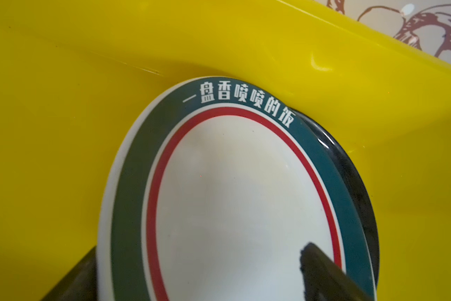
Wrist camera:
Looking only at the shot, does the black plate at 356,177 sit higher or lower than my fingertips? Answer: The black plate at 356,177 is higher in the shot.
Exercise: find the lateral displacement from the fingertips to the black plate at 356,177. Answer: Roughly 12.2 centimetres right for the black plate at 356,177.
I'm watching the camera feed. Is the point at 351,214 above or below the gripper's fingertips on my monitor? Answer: The point at 351,214 appears above the gripper's fingertips in the image.
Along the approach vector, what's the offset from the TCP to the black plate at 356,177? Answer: It's 8.4 centimetres.
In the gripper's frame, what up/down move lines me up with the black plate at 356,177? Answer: The TCP, moving up or down in the tool frame to center on the black plate at 356,177, needs to go 3.3 centimetres down.
